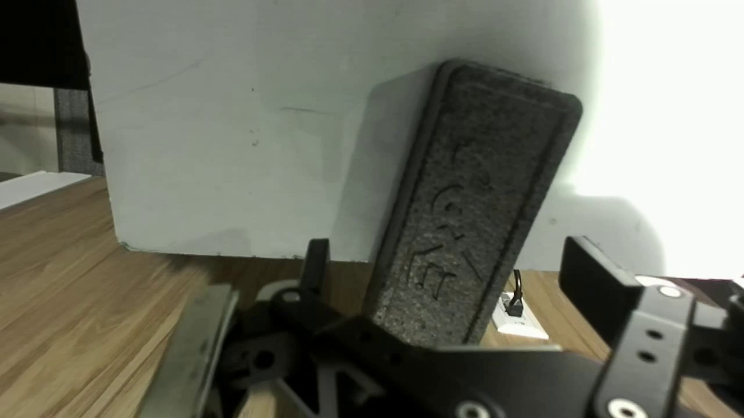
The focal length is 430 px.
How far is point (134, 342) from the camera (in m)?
0.553
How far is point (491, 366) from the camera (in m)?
0.090
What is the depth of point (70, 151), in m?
1.157
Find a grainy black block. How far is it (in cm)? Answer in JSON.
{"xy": [497, 126], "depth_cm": 16.3}
